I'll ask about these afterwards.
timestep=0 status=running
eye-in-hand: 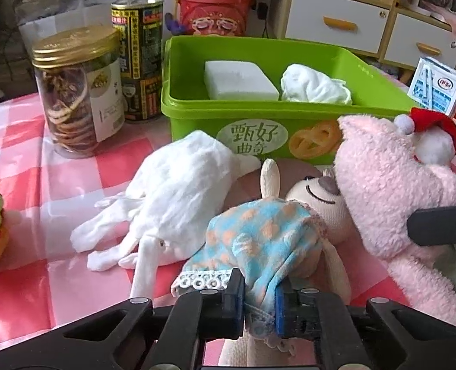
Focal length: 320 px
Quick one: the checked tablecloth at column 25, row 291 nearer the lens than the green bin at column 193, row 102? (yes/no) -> yes
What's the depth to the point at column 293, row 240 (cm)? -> 13.7
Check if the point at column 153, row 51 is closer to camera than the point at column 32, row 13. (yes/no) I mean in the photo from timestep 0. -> yes
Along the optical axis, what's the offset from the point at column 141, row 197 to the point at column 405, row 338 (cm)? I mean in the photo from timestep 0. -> -15.8
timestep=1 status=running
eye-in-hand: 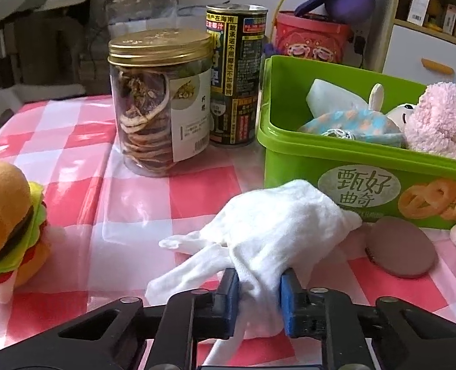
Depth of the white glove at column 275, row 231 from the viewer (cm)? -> 15.5
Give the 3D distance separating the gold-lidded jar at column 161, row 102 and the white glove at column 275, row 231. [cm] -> 13.3
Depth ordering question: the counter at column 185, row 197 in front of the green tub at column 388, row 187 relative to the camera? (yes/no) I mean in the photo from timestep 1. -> no
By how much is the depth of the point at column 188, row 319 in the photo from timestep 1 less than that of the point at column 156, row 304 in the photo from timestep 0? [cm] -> 10.1
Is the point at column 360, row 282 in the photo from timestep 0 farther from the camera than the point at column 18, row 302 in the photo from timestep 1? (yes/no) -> yes
